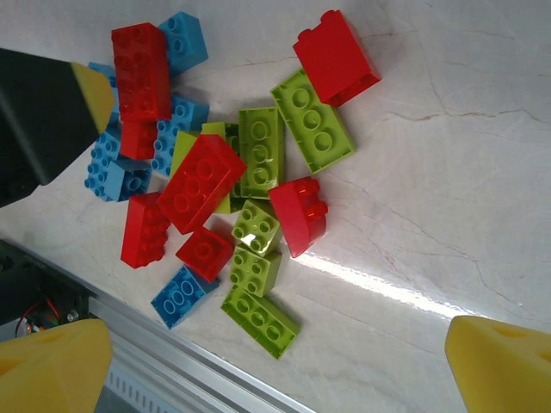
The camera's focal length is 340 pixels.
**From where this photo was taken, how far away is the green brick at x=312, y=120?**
I'd say 0.221 m.

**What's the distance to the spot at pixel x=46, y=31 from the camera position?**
0.347 m or so.

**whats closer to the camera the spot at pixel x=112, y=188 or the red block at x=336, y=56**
Going with the red block at x=336, y=56.

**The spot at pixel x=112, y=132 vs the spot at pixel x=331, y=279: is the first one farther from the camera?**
yes

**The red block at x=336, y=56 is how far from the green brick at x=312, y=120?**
Estimated: 0.046 m.

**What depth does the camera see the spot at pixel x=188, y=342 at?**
Roughly 0.330 m from the viewpoint.

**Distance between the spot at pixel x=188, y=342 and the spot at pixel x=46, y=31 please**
Best guess: 0.350 m.

